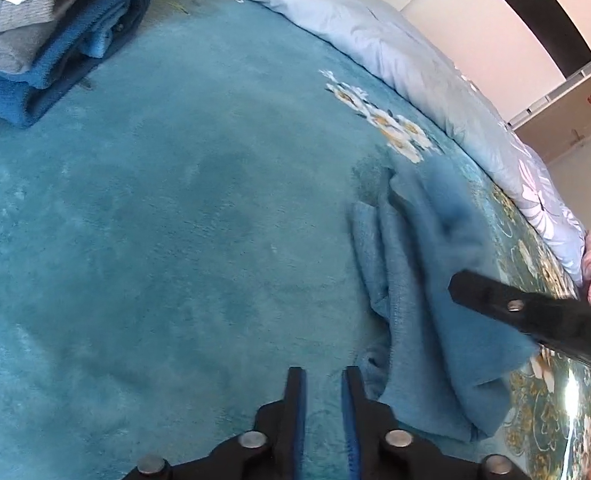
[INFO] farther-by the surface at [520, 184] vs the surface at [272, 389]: 0.457 m.
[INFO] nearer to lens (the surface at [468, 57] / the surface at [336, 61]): The surface at [336, 61].
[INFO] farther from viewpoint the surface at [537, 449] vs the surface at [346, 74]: The surface at [346, 74].
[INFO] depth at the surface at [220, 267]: 0.180 m.
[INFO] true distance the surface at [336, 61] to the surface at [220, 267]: 0.450 m.
